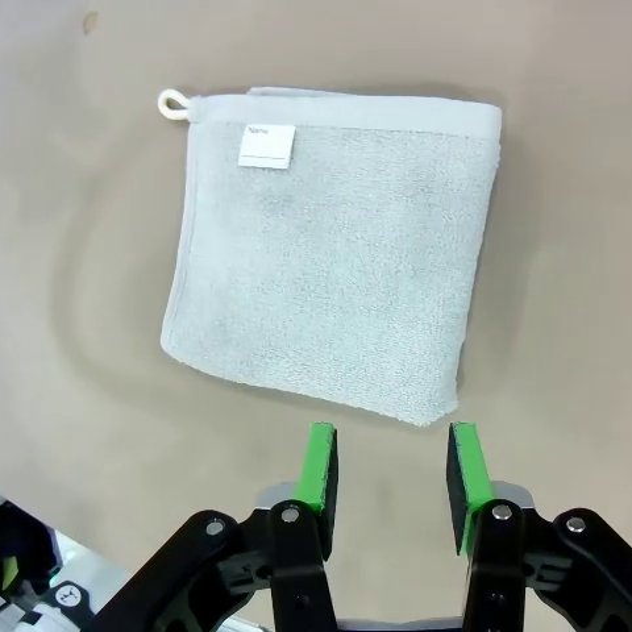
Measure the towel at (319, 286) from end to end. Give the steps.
True size: about 17.6 cm
Endpoints: (312, 395), (332, 94)
Apparent size = sqrt((332 - 312)^2 + (395 - 94)^2) = 302 px
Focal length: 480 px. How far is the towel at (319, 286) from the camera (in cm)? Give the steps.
Depth = focal length * true size / apparent size = 480 * 17.6 / 302 = 28.0 cm
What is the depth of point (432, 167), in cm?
24.4
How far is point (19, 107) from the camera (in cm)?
29.3
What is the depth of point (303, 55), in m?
0.26
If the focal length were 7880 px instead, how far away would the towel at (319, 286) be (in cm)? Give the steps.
Depth = focal length * true size / apparent size = 7880 * 17.6 / 302 = 459.2 cm
